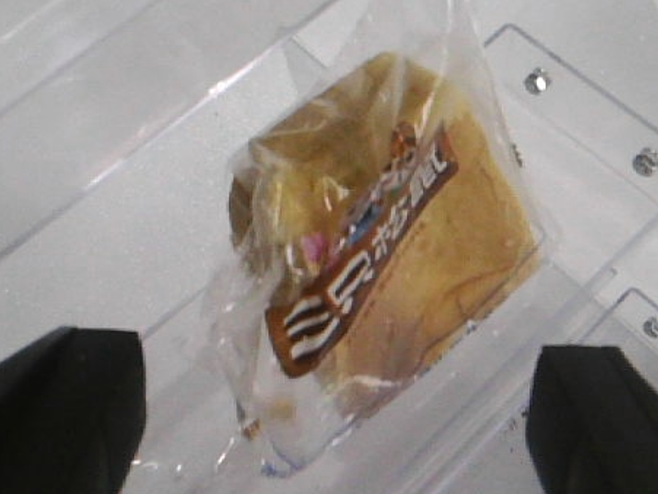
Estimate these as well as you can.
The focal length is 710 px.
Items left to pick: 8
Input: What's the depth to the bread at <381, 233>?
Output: 5.9 in.
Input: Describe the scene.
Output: A packaged bread-like snack in a clear plastic wrapper lies in a transparent plastic tray or bin. Dark gripper fingers show at the lower left and right edges, and a few metal screws are visible on the right.
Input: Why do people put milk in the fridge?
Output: Keeping milk cold slows the growth of bacteria, so it stays fresh longer.
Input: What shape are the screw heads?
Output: The screw heads look roughly round.
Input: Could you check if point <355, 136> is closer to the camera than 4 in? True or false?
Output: False.
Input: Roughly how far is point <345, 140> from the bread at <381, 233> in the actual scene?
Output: 0.9 in.
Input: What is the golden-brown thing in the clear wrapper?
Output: It looks like a packaged piece of bread or cake.
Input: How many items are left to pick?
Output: There are 8 items left to pick.
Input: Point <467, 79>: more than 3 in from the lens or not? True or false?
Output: True.
